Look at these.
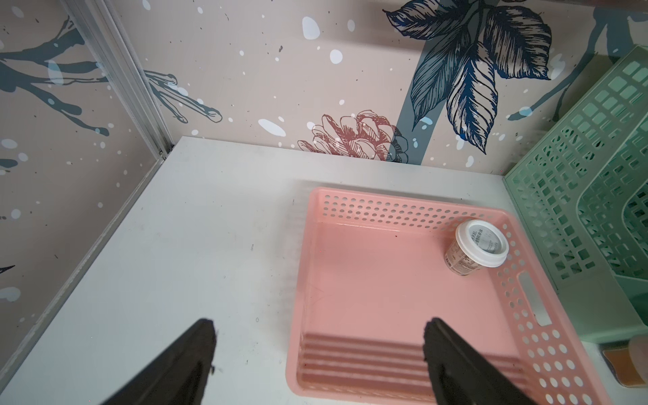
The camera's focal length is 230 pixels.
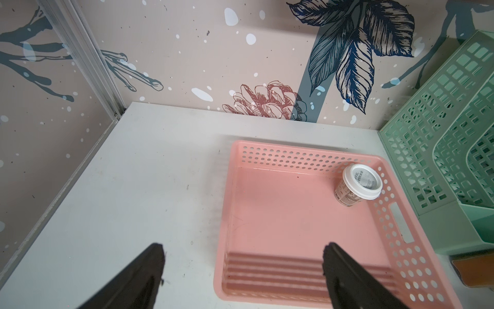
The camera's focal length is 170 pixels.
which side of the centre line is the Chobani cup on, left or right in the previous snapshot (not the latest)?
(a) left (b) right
(b)
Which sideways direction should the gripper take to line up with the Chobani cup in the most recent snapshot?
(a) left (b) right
(b)
